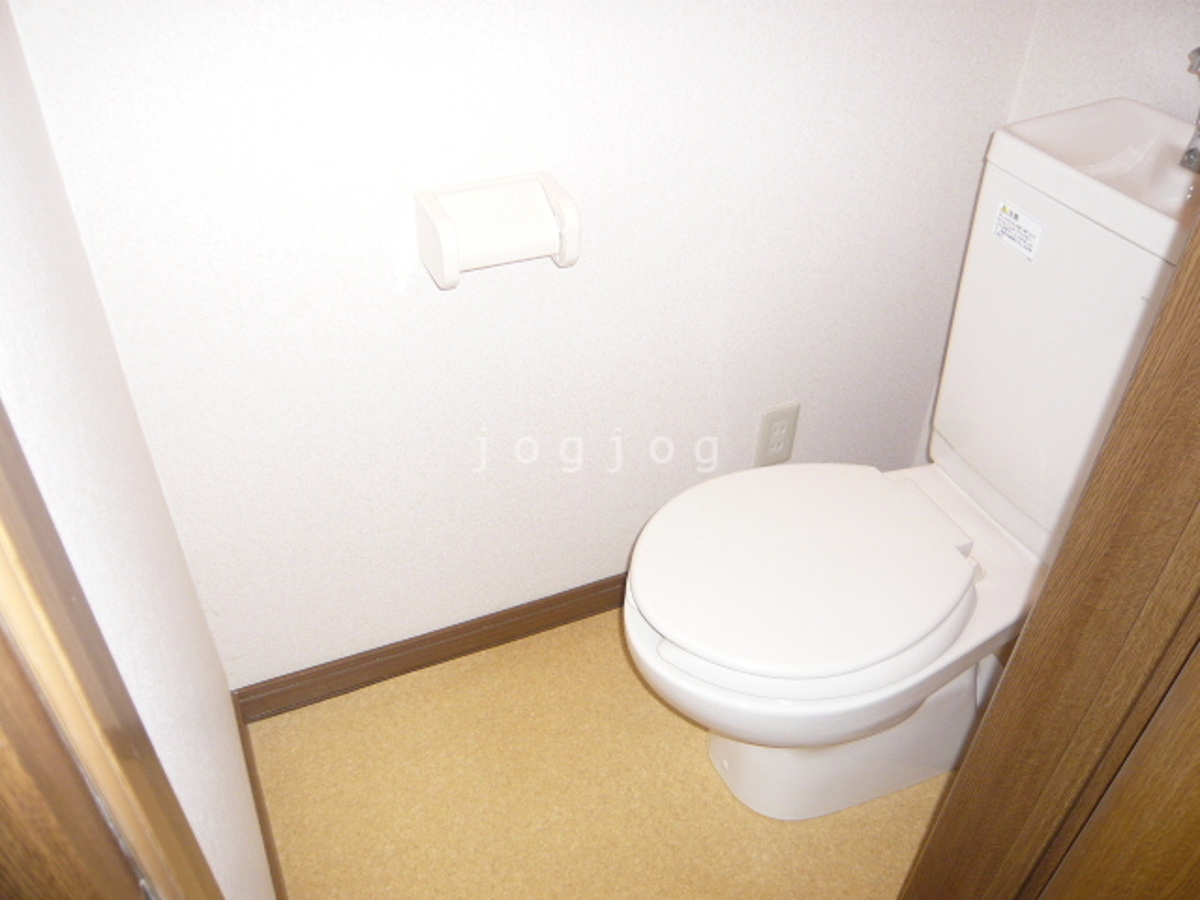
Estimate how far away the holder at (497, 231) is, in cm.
107.5
